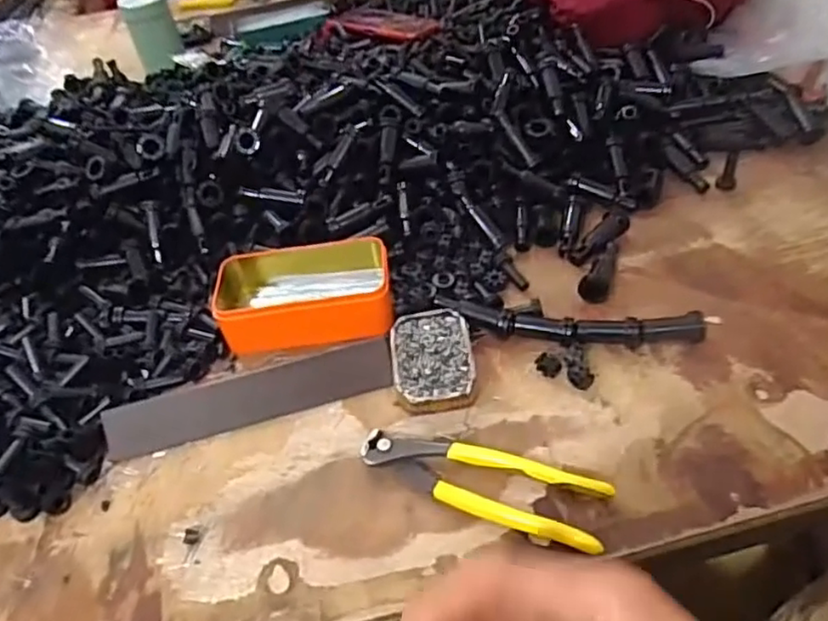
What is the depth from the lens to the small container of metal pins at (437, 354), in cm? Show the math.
Edge pixels: (433, 309), (433, 412)
Actual span across the line of sight: about 8.0 cm
Apparent span = 412 - 309 = 103 px
Focal length: about 640 px
Depth = focal length * actual span / apparent span = 640 * 8.0 / 103 = 49.7 cm
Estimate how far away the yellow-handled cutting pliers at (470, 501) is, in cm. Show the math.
Edge pixels: (376, 429), (601, 495)
Actual span across the line of sight: about 15.7 cm
Apparent span = sqrt((601 - 376)^2 + (495 - 429)^2) = 234 px
Depth = focal length * actual span / apparent span = 640 * 15.7 / 234 = 42.9 cm
